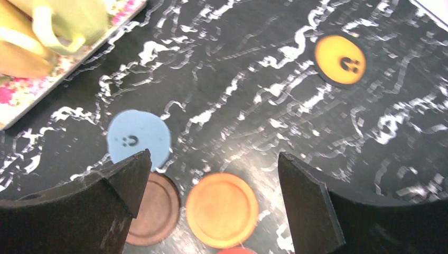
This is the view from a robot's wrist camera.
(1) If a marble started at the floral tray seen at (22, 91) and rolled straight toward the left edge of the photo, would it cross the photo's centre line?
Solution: No.
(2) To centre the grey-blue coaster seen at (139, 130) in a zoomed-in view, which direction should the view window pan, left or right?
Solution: Left.
